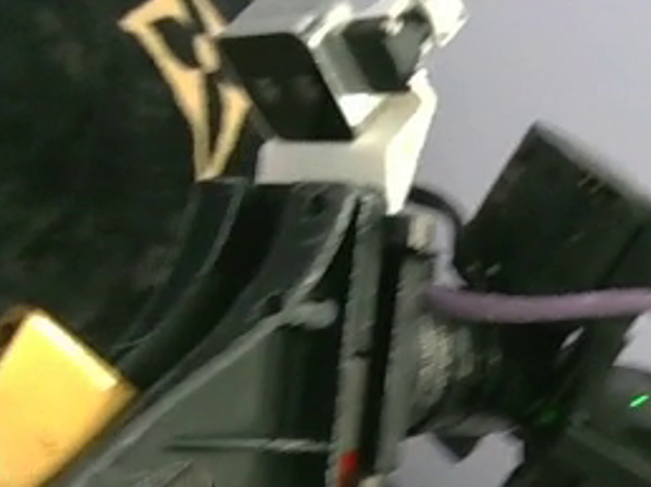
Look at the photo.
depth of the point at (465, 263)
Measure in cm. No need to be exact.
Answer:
Approximately 36 cm.
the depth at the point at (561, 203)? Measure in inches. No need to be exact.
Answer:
About 13 in from the camera.
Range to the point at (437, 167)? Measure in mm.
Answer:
Roughly 865 mm from the viewpoint.
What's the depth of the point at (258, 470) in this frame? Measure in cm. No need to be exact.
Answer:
Somewhere near 28 cm.
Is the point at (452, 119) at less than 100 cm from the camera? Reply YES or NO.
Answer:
YES.
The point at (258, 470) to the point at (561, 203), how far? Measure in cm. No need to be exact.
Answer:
They're about 14 cm apart.
